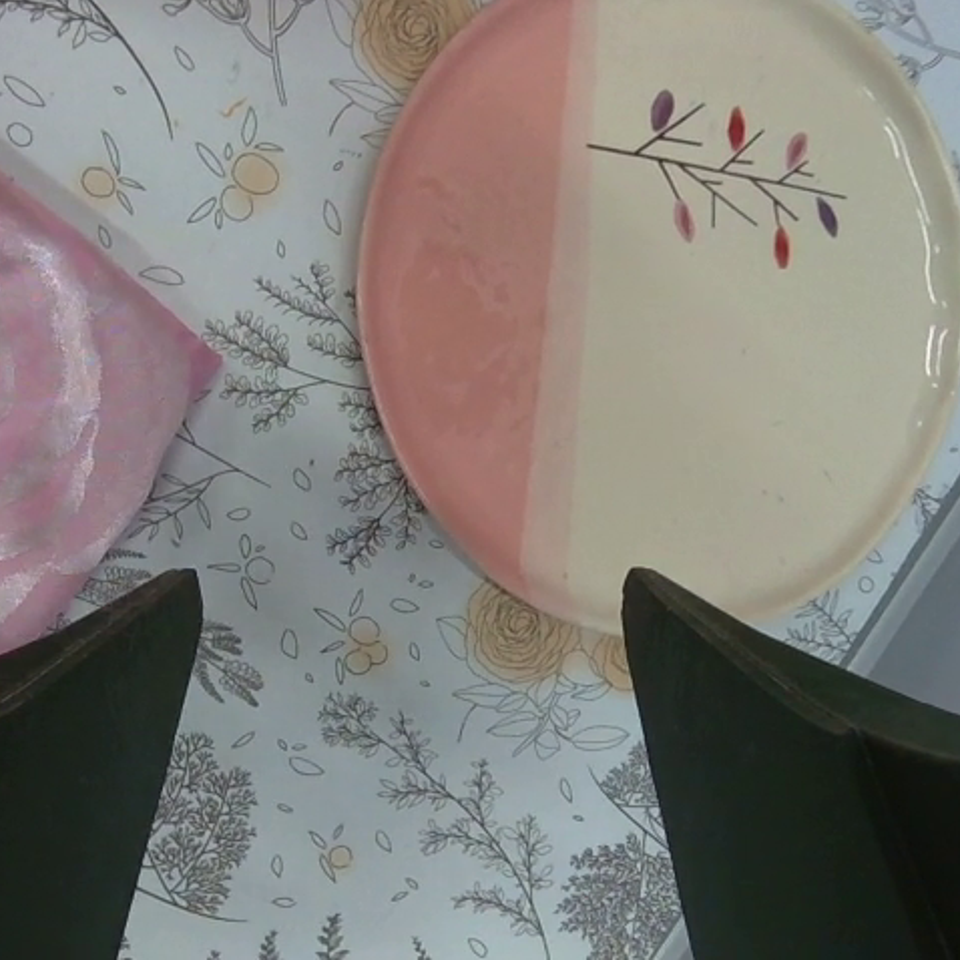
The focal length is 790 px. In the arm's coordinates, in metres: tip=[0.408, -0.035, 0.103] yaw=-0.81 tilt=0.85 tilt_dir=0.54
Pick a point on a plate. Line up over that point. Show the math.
Plate: at (663, 282)
Going straight down, the gripper lands at: (338, 536)
Error right in the picture ~ 0.103 m
Error up in the picture ~ 0.079 m
Picture right, in the arm's axes = (cos(yaw), sin(yaw)) = (cos(-0.81), sin(-0.81)) = (0.689, -0.724)
Picture up, in the arm's axes = (-sin(yaw), cos(yaw)) = (0.724, 0.689)
Move = error right * picture right + error up * picture up = 0.103 * (0.689, -0.724) + 0.079 * (0.724, 0.689) = (0.128, -0.020) m
New position = tip + move = (0.408, -0.035) + (0.128, -0.020) = (0.536, -0.055) m
Length of the move = sqrt(0.128**2 + (-0.020)**2) = 0.130 m
Already lined up (within 0.02 m)? 0.130 >= 0.02, so no
